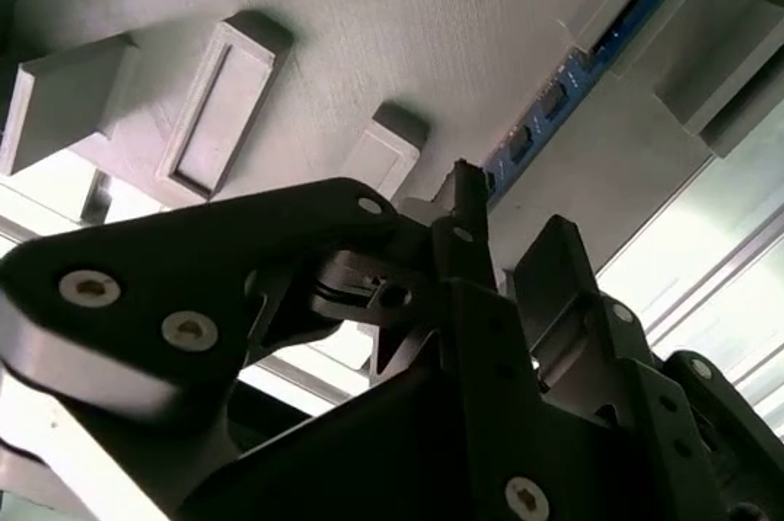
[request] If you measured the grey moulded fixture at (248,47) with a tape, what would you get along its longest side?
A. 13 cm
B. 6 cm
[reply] B
